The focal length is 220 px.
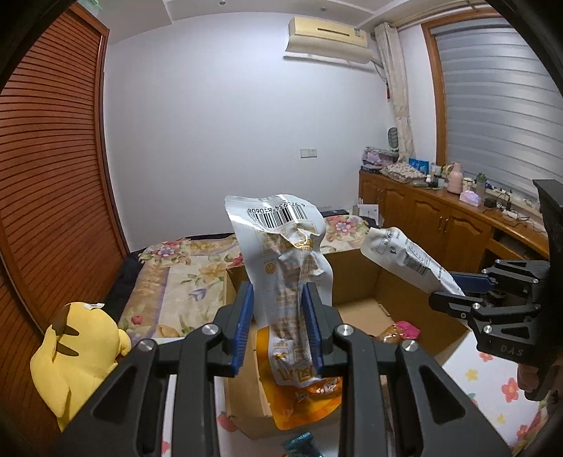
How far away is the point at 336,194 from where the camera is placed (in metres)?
2.22

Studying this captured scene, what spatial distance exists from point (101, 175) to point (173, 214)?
1143 mm

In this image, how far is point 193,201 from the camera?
187.2cm

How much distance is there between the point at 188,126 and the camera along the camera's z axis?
159.0 centimetres

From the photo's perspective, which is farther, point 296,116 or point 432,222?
point 296,116

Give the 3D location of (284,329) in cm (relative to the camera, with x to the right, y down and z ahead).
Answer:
(0.2, 5.3, 11.1)

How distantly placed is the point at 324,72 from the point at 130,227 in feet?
8.04

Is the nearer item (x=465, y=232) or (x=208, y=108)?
(x=465, y=232)

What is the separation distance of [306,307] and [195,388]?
6.4 cm

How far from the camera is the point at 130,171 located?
1.58m

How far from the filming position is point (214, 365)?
0.204 ft

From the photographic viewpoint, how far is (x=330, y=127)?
1.91 m

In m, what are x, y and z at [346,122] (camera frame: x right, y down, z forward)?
(0.675, -1.118, 1.918)

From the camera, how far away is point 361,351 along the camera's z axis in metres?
0.06

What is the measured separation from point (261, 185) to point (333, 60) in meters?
1.52

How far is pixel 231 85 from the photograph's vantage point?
153.5cm

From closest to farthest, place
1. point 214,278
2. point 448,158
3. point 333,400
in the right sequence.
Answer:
point 333,400 → point 214,278 → point 448,158

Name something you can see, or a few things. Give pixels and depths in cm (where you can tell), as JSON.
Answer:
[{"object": "yellow plush toy", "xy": [77, 355]}, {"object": "wooden sideboard", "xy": [440, 225], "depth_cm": 122.4}, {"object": "open cardboard box", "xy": [355, 278], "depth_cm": 38.4}, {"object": "crumpled silver-and-orange snack pouch", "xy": [289, 267], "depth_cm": 11.6}, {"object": "pink packet", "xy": [406, 329], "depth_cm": 28.8}]
